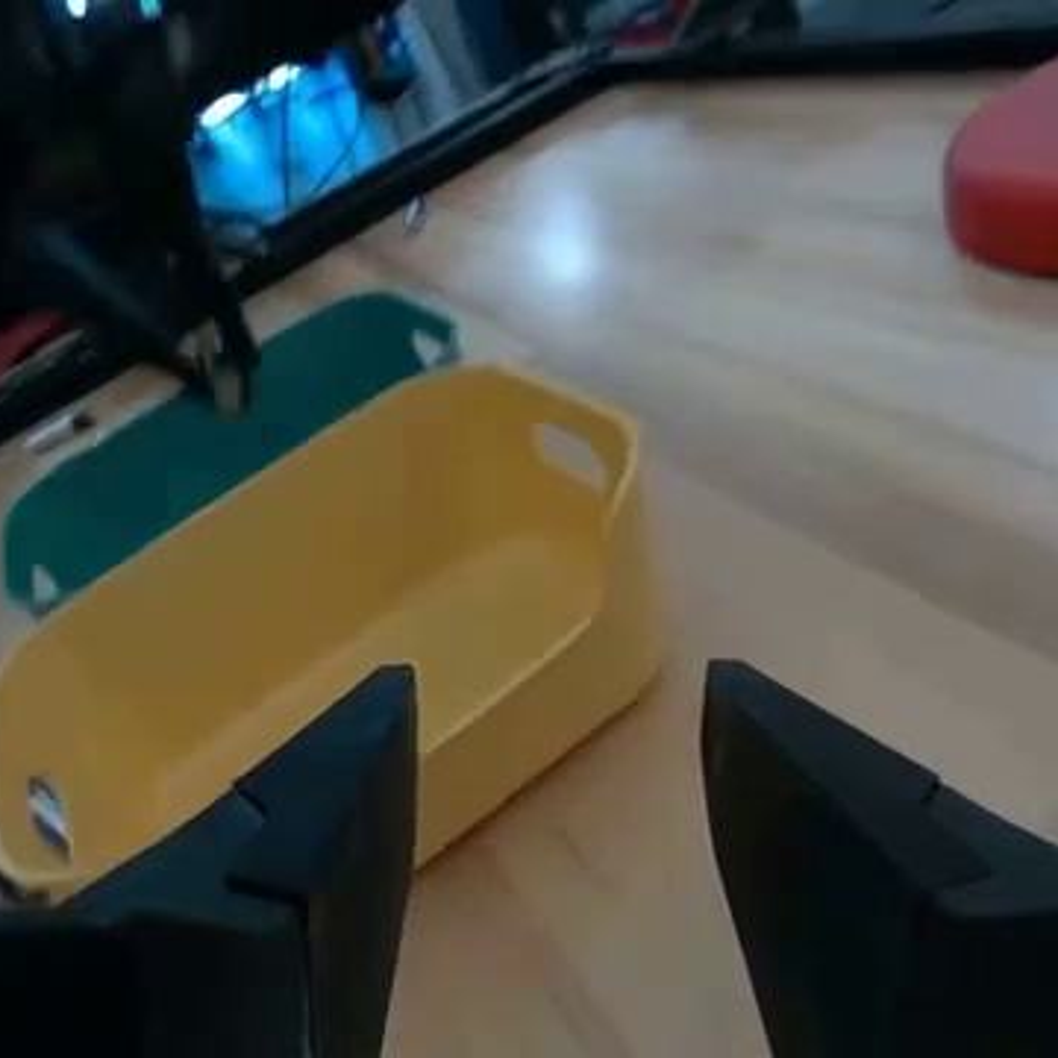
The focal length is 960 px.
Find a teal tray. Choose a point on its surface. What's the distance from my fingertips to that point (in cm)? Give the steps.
Where the fingertips would meet: pixel (551, 697), depth ≈ 10.9 cm
Teal tray: pixel (133, 486), depth ≈ 34.0 cm
Ahead = object depth − fingertip depth = 34.0 − 10.9 = 23.1 cm
Right of the fingertips ≈ -12.6 cm
Down from the fingertips ≈ -3.5 cm
Straight-line distance = √(ahead² + right² + down²) = √(23.1² + (-12.6)² + (-3.5)²) = 26.5 cm
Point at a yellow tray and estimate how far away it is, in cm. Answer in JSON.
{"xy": [433, 545], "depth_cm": 28.0}
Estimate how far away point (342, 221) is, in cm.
65.7
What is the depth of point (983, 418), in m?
0.254
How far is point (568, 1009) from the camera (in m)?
0.174
